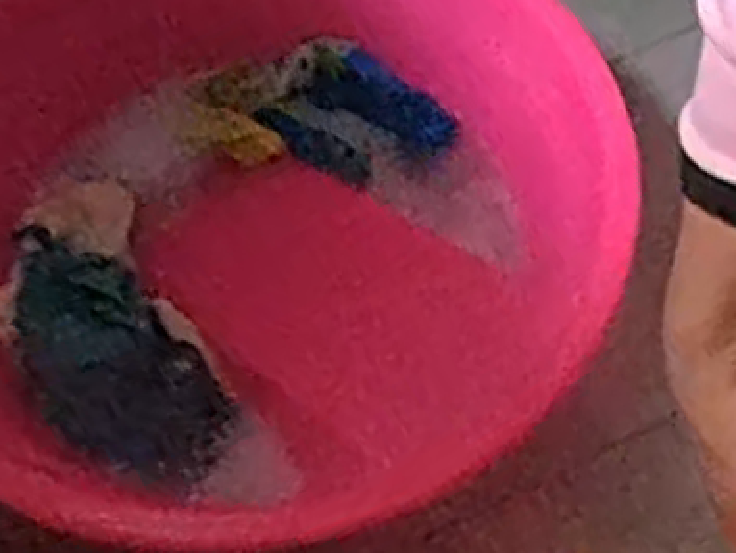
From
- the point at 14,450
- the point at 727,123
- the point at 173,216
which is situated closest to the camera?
the point at 727,123

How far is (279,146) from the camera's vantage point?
38.54 inches

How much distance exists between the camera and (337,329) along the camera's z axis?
36.22 inches

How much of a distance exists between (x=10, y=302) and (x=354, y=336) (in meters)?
0.225

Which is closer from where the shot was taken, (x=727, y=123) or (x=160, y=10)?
(x=727, y=123)

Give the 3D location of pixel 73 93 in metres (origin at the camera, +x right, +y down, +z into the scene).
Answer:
(-0.211, -0.133, 0.976)

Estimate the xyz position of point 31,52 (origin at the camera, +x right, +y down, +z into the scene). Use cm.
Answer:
(-23.5, -15.8, 95.0)

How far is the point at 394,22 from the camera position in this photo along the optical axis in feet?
3.179

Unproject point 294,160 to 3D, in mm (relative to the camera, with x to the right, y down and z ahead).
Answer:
(-53, -85, 974)

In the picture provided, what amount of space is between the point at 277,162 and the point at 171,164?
7.5 cm

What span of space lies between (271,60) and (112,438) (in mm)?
302

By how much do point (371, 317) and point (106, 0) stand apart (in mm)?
291

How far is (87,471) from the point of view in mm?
858

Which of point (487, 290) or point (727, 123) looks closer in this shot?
point (727, 123)

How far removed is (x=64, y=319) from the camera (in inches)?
34.89

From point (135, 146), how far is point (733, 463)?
1.890ft

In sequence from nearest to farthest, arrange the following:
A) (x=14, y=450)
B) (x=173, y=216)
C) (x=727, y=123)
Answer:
(x=727, y=123) → (x=14, y=450) → (x=173, y=216)

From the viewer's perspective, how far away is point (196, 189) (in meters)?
0.953

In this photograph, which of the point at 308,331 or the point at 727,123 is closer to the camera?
the point at 727,123

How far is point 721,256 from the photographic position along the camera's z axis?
489mm

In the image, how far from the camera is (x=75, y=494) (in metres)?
0.798

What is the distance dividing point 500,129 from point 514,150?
0.019 metres

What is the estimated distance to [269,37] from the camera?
98.7cm
